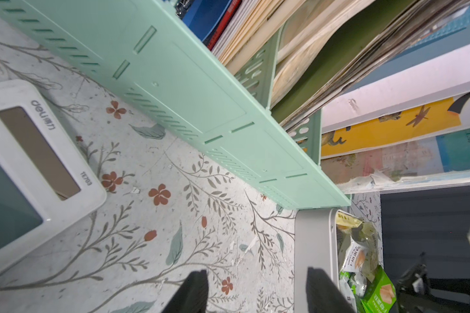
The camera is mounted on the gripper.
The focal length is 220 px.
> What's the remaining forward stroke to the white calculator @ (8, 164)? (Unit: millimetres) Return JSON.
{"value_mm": 33}
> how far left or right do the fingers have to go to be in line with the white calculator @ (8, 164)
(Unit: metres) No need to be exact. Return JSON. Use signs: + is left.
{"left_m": 0.12}
